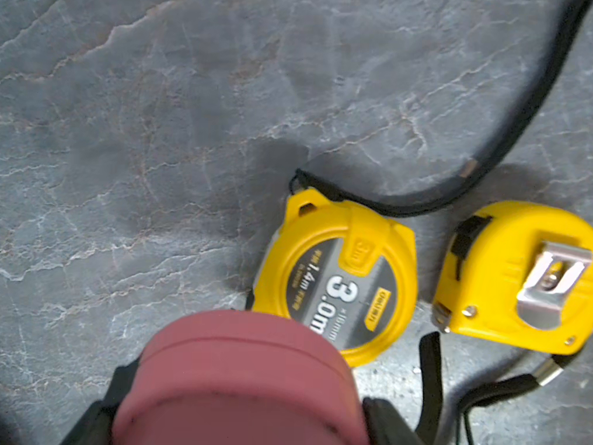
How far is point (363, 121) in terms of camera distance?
0.171 meters

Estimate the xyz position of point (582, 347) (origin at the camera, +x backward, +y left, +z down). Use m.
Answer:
(-0.187, -0.117, 0.048)

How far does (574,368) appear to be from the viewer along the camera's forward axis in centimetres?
20.7

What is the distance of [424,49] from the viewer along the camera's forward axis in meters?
0.169

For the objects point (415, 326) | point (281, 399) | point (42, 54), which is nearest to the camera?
point (281, 399)

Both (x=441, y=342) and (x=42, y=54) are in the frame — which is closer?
(x=42, y=54)

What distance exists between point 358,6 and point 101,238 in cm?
14.3

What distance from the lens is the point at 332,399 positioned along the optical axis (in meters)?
0.081

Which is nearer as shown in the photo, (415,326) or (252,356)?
(252,356)

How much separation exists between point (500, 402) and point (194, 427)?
6.88 inches

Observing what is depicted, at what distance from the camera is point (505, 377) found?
203 mm

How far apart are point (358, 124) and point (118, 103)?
10.3 centimetres

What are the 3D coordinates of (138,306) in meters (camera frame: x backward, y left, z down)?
(-0.173, 0.074, 0.036)

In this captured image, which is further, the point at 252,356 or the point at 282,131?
the point at 282,131

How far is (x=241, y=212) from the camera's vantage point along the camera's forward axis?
0.172m

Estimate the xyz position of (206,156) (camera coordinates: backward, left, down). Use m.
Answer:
(-0.165, 0.040, -0.027)

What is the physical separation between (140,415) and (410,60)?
6.15 inches

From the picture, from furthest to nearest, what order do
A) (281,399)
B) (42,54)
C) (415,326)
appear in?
1. (415,326)
2. (42,54)
3. (281,399)

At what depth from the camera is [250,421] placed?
7.8 centimetres

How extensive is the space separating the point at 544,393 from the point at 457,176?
10.7 cm

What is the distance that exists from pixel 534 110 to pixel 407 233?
0.240 feet

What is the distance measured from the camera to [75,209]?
16.1 centimetres

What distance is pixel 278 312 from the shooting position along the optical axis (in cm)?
14.9
